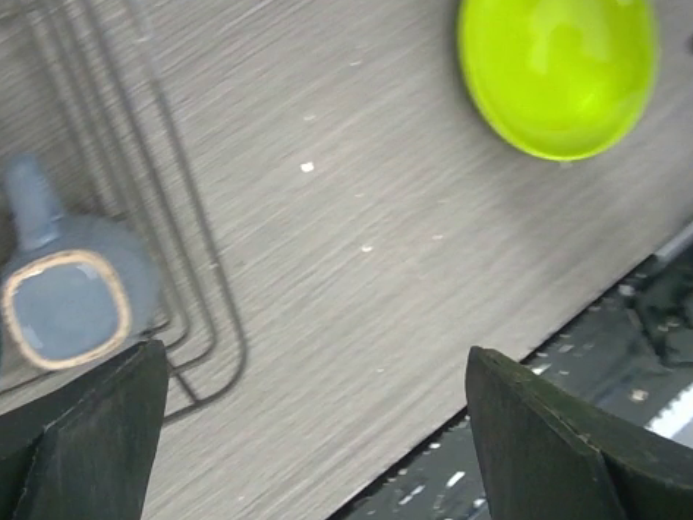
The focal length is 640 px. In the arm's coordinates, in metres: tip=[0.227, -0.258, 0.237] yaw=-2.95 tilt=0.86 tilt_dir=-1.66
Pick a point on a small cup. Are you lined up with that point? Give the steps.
Small cup: pixel (71, 306)
Where the gripper would land if lowered vertically: (195, 287)
Offset right in the picture ≈ -0.060 m
Offset up in the picture ≈ 0.002 m
Picture right, in the arm's axes = (cos(yaw), sin(yaw)) = (cos(-2.95), sin(-2.95)) = (-0.982, -0.190)
Picture up, in the arm's axes = (-sin(yaw), cos(yaw)) = (0.190, -0.982)
Move = offset right * picture right + offset up * picture up = -0.060 * (-0.982, -0.190) + 0.002 * (0.190, -0.982) = (0.059, 0.009) m
New position = tip + move = (0.227, -0.258) + (0.059, 0.009) = (0.286, -0.249) m
Distance to move = sqrt(0.059^2 + 0.009^2) = 0.060 m
Lined up (within 0.02 m)? 0.060 >= 0.02, so no
